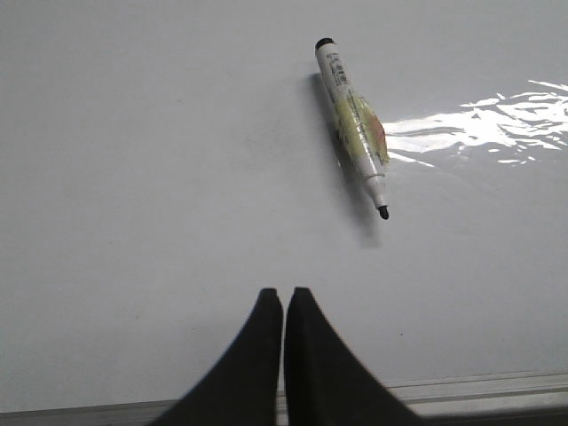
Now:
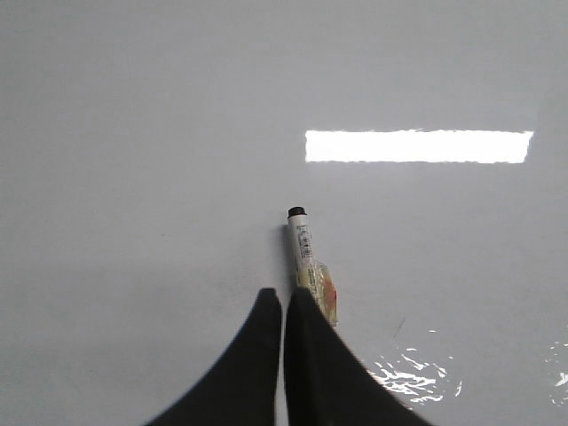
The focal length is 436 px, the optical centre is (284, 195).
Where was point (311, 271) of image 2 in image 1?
[350, 97]
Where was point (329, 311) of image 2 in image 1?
[378, 145]
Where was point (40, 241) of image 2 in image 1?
[48, 124]
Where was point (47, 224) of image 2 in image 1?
[54, 107]
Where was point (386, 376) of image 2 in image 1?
[461, 212]
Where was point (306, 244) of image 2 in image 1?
[341, 71]
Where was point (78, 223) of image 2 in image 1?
[87, 102]
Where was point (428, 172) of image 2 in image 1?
out of view
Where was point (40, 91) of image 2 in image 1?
out of view
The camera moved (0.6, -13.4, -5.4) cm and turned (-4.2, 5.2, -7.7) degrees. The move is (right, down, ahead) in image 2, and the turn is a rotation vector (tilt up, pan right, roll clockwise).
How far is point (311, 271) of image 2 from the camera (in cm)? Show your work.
Same point in image 1: (350, 97)
Lens distortion: small
Corrected for the turn = (350, 97) rotated by (4.2, -5.2, 7.7) degrees = (326, 71)
Disparity in y = 71 - 271 = -200 px
Pixels from centre = 71 - 195 = -124 px
Depth = (focal length × move down - pixels from centre × move ahead) / disparity = (436 × (-13.4) - (-124) × (-5.4)) / (-200) = (-5842.4 - 669.6) / (-200) = -6512 / (-200) = 32.6 cm
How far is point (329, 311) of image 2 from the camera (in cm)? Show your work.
Same point in image 1: (378, 145)
Lens distortion: small
Corrected for the turn = (378, 145) rotated by (4.2, -5.2, 7.7) degrees = (346, 124)
Disparity in y = 124 - 311 = -187 px
Pixels from centre = 124 - 195 = -71 px
Depth = (focal length × move down - pixels from centre × move ahead) / disparity = (436 × (-13.4) - (-71) × (-5.4)) / (-187) = (-5842.4 - 383.4) / (-187) = -6225.8 / (-187) = 33.3 cm
